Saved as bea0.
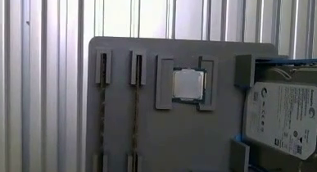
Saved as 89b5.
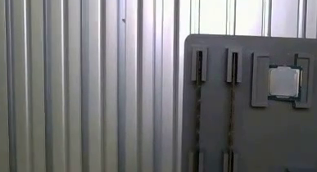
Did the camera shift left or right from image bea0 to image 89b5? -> left
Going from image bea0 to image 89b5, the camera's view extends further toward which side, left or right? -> left
